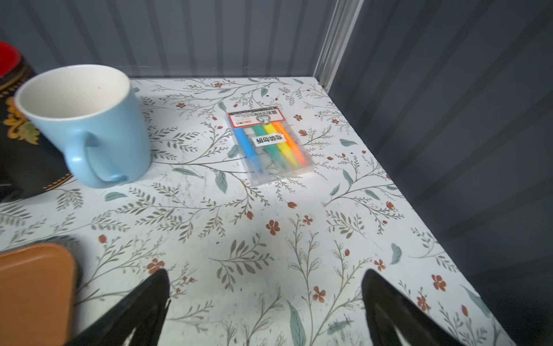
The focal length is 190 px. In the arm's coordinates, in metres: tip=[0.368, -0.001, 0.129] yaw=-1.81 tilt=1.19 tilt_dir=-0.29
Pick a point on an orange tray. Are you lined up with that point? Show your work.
Orange tray: at (37, 268)
Where the gripper would land if lowered vertically: (247, 313)
Error right in the picture ≈ -0.191 m
Error up in the picture ≈ 0.029 m
Picture right, in the arm's axes = (cos(yaw), sin(yaw)) = (cos(-1.81), sin(-1.81)) = (-0.237, -0.972)
Picture up, in the arm's axes = (-sin(yaw), cos(yaw)) = (0.972, -0.237)
Move = error right × picture right + error up × picture up = -0.191 × (-0.237, -0.972) + 0.029 × (0.972, -0.237) = (0.073, 0.179) m
Target = tip + move = (0.368, -0.001) + (0.073, 0.179) = (0.441, 0.178) m
Distance to move = √(0.073² + 0.179²) = 0.193 m
Lined up (within 0.02 m)? 0.193 ≥ 0.02, so no
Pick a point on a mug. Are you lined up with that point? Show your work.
Mug: at (79, 102)
Where the gripper would land if lowered vertically: (247, 313)
Error right in the picture ≈ -0.190 m
Error up in the picture ≈ 0.159 m
Picture right, in the arm's axes = (cos(yaw), sin(yaw)) = (cos(-1.81), sin(-1.81)) = (-0.237, -0.972)
Picture up, in the arm's axes = (-sin(yaw), cos(yaw)) = (0.972, -0.237)
Move = error right × picture right + error up × picture up = -0.190 × (-0.237, -0.972) + 0.159 × (0.972, -0.237) = (0.200, 0.147) m
Target = tip + move = (0.368, -0.001) + (0.200, 0.147) = (0.568, 0.146) m
Distance to move = √(0.200² + 0.147²) = 0.248 m
Lined up (within 0.02 m)? 0.248 ≥ 0.02, so no
